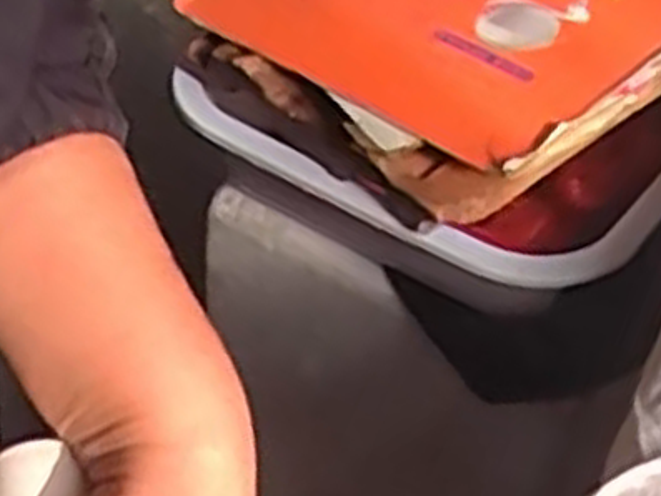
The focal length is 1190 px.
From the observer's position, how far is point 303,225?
70.8 centimetres

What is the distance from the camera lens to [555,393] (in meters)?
0.641

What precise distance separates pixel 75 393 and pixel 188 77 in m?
0.348

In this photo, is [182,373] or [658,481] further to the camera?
[658,481]

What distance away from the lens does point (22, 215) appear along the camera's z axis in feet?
1.171

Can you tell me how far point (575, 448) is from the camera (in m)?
0.635

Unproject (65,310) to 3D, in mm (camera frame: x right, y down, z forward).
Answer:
(-75, 18, 349)

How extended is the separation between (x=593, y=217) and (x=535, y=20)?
0.390 feet

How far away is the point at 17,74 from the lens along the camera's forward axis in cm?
31.0

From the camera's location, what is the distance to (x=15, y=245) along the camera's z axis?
13.95 inches

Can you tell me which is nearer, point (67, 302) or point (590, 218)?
point (67, 302)

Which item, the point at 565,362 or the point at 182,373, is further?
the point at 565,362

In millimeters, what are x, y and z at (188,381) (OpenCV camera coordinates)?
(-39, 37, 341)

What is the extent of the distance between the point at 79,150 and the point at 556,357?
0.351 metres

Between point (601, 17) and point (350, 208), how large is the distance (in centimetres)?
18.6

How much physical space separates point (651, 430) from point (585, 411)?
0.198 metres

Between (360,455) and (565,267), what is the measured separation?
0.729 ft

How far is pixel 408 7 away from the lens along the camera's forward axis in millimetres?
672

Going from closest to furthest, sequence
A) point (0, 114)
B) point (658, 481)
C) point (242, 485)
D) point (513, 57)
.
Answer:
point (0, 114), point (242, 485), point (658, 481), point (513, 57)

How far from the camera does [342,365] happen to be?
0.721m

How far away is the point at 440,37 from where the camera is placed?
64.2 cm

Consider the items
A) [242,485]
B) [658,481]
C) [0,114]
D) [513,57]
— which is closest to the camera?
[0,114]

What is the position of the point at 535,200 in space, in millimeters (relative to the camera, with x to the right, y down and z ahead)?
(120, -28, 691)
